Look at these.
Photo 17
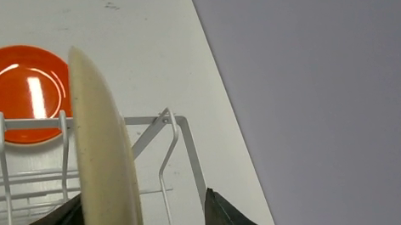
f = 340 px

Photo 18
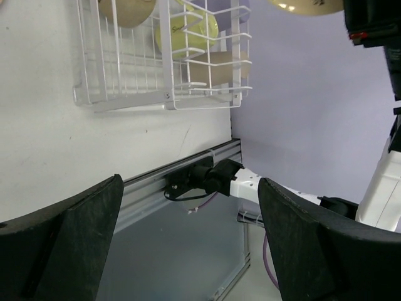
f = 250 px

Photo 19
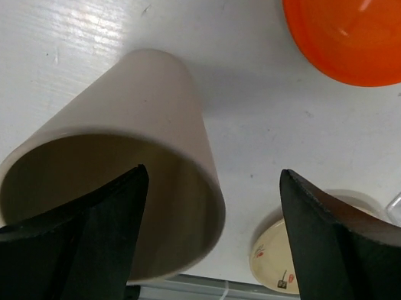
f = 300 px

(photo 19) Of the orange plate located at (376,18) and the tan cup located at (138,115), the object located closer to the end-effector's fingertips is the tan cup.
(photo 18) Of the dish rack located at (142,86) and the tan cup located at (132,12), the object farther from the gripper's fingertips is the dish rack.
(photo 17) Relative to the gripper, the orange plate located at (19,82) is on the left.
